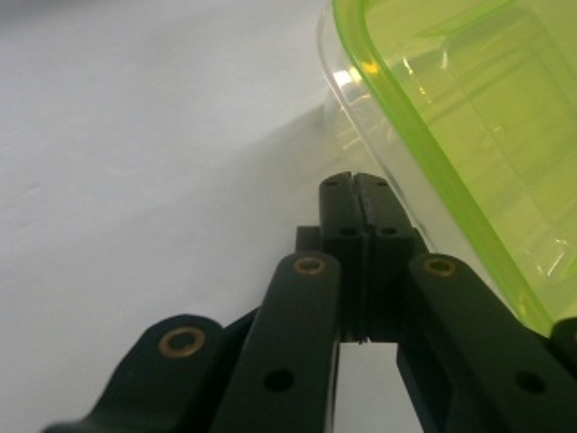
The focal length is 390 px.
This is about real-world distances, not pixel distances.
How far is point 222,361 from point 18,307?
2.84 inches

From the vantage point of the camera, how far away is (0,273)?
106 mm

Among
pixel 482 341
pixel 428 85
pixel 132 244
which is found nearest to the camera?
pixel 482 341

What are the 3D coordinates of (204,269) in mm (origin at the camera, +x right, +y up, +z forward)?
(-24, -15, 117)

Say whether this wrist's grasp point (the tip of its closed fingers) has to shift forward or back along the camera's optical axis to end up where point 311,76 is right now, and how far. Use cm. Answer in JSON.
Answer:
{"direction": "forward", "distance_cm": 2.7}

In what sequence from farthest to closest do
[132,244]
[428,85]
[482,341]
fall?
[428,85], [132,244], [482,341]

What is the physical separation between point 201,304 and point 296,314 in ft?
0.19

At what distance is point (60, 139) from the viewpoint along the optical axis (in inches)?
4.54

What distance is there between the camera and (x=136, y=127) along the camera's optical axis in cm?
12.0

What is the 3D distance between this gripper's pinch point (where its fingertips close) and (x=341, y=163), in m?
0.02

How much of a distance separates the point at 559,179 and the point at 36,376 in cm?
19.5

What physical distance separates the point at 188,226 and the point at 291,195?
0.03 metres

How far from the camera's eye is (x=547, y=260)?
148mm

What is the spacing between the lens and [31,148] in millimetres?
113

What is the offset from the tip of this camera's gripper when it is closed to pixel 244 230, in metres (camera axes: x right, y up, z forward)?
(-0.028, -0.009, 0.015)

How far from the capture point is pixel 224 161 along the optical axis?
124mm

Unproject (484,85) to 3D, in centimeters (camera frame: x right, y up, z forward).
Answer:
(8.0, 5.4, 15.3)

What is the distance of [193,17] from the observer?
0.13 metres

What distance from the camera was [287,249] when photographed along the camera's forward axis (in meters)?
0.12

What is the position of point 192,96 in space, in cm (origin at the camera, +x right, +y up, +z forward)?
(-3.0, 3.8, 12.6)

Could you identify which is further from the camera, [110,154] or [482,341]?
[110,154]

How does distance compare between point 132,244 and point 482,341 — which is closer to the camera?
point 482,341

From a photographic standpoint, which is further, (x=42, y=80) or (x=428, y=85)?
(x=428, y=85)

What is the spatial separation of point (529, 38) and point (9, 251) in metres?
0.21

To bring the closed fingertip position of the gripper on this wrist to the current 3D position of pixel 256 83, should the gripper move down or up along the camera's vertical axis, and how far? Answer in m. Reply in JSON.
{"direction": "up", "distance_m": 0.040}

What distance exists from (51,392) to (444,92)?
0.15 m

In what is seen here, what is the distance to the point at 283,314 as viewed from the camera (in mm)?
65
